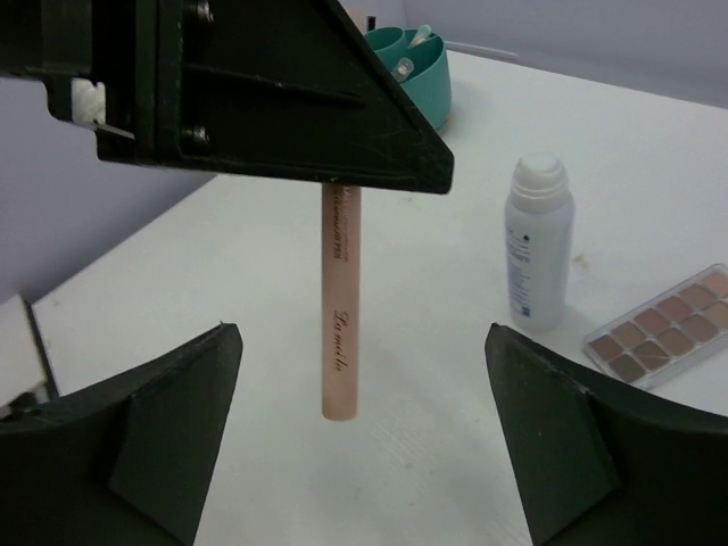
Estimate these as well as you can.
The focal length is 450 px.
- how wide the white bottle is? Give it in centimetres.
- Best guess: 4 cm.
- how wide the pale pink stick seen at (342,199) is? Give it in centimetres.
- Best guess: 1 cm.
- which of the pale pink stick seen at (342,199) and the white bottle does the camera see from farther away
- Probably the white bottle.
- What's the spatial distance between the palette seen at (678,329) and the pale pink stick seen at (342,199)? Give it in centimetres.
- approx 31 cm
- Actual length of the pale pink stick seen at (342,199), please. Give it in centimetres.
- It's about 8 cm long.
